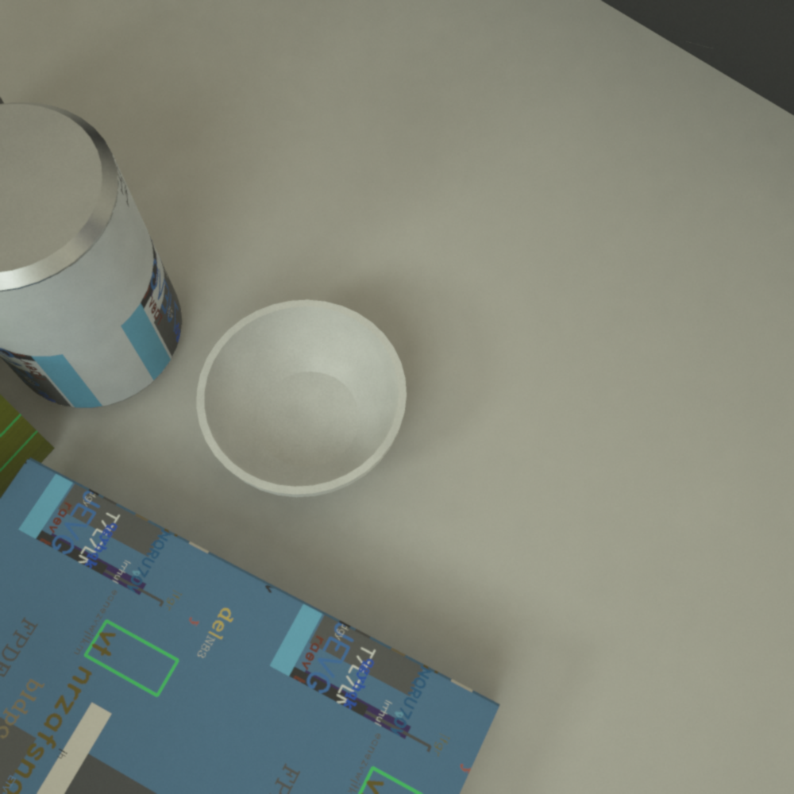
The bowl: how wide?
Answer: 0.080 metres
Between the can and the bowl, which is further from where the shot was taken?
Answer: the bowl
